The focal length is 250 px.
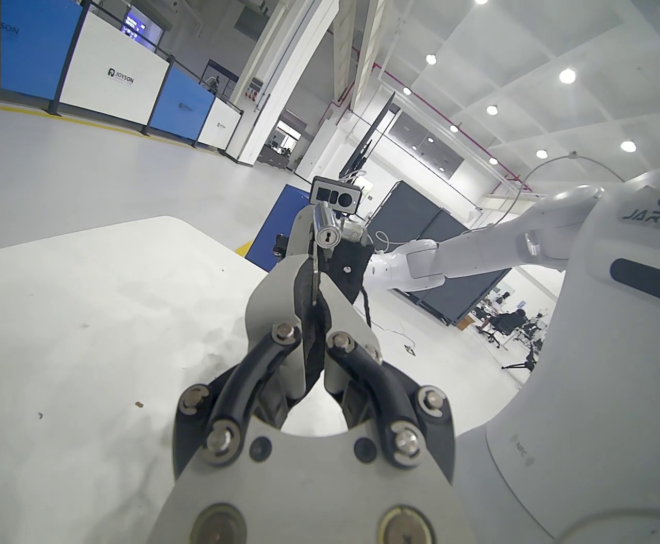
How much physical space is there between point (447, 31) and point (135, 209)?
574.3 centimetres

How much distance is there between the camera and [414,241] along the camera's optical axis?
56.3 centimetres

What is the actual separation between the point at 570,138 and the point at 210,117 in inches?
265.94

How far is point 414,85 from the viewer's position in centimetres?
590.9

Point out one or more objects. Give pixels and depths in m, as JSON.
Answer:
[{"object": "keyhole", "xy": [327, 238], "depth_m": 0.178}]

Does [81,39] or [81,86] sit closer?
[81,39]

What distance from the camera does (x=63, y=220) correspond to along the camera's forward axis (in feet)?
4.361

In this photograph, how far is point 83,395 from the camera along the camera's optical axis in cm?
24.9

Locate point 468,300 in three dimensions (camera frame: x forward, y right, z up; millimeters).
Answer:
(4148, 2614, -407)

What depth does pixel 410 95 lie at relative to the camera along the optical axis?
6142 millimetres

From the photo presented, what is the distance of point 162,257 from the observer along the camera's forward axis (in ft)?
1.749

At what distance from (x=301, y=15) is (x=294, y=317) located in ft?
20.632

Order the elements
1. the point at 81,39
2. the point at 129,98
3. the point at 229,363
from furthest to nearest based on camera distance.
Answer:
the point at 129,98 → the point at 81,39 → the point at 229,363

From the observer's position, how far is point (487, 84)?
4.438 metres

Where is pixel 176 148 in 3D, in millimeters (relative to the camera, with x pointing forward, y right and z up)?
(4037, -2339, 2150)

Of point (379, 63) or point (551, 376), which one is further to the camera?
point (379, 63)

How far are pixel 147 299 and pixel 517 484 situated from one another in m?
0.580

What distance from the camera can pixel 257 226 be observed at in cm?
314.8
